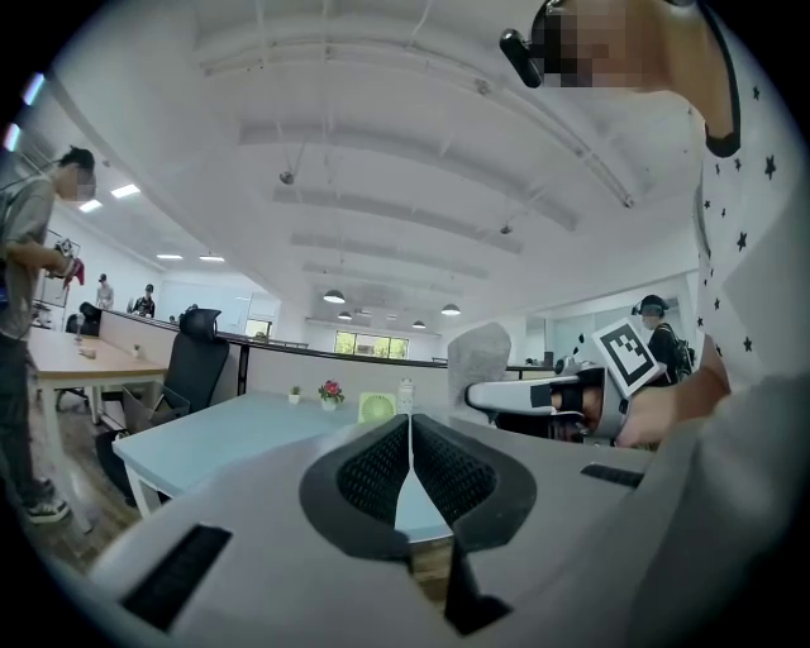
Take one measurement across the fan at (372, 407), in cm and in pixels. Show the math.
Real size ≈ 13.4 cm
Endpoints: (358, 407), (396, 407)
Size in the image = 396 - 358 = 38 px
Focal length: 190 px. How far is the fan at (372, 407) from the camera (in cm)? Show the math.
Distance = focal length · real size / size in the image = 190 · 13.4 / 38 = 67.0 cm
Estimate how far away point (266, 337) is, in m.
4.477
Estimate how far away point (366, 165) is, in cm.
240.4
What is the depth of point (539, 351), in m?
4.439
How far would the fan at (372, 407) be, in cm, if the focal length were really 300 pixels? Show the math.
Distance = focal length · real size / size in the image = 300 · 13.4 / 38 = 105.8 cm
